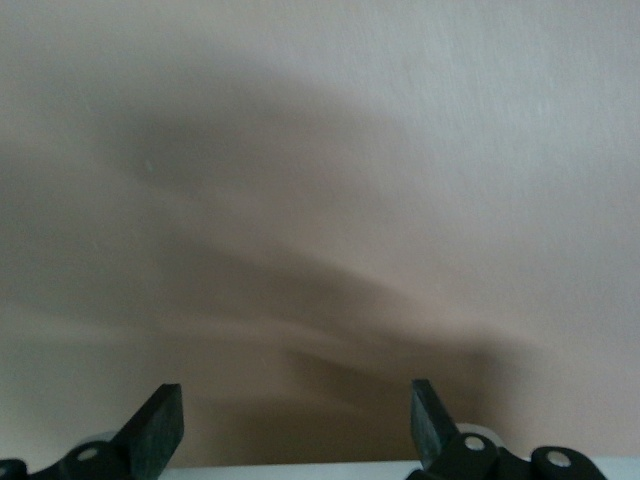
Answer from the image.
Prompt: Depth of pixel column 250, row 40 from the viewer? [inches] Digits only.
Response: 5.9

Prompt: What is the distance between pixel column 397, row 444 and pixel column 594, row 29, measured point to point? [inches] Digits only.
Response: 8.7

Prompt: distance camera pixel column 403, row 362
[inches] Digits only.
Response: 8.0

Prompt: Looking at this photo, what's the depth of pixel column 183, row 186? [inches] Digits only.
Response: 6.8

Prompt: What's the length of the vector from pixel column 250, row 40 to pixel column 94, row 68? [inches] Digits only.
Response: 2.6

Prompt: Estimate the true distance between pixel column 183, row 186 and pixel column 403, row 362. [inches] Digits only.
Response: 5.5

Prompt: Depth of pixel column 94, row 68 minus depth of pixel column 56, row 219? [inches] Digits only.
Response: -1.0

